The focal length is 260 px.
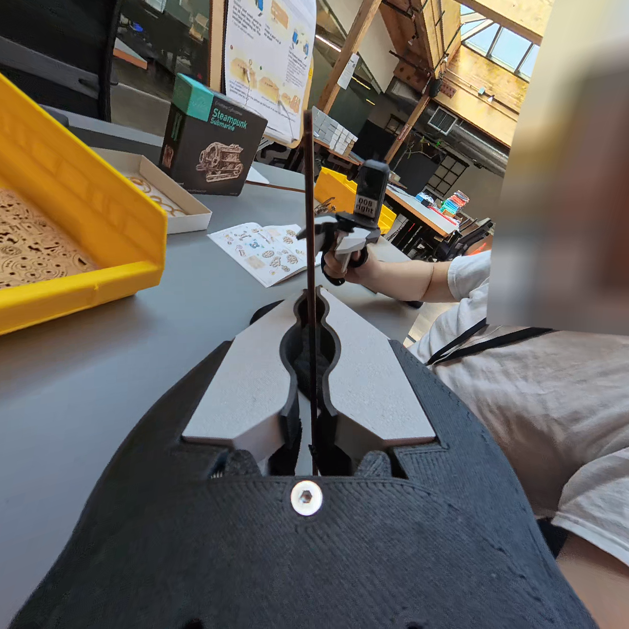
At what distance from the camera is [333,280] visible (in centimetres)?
47.3

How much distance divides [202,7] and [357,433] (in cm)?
546.6

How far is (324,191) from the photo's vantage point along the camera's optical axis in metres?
0.965

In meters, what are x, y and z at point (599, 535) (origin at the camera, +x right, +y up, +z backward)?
(0.248, -0.192, -0.230)

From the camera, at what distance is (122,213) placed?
25.9 cm

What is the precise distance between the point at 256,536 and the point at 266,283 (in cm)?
40.2

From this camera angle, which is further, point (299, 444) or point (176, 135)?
point (176, 135)

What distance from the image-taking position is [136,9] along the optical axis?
10.176 ft

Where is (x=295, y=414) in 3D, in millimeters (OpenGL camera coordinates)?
(-6, -31, -80)

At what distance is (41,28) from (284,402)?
1.614 meters

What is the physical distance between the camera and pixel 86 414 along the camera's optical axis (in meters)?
0.195

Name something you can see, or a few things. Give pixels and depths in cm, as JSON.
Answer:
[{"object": "open instruction booklet", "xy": [262, 252], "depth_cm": 47.9}, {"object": "thin laser-cut wooden parts sheet", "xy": [308, 204], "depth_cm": 11.5}, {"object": "yellow bin", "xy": [112, 218], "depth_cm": 26.5}, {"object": "dark kit box", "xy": [211, 149], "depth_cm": 48.4}]

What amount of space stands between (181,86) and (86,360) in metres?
0.416

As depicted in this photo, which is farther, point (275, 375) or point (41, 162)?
point (41, 162)

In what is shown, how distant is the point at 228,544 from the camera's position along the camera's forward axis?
0.045 meters

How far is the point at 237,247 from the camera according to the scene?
458 mm

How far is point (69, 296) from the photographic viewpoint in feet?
0.668
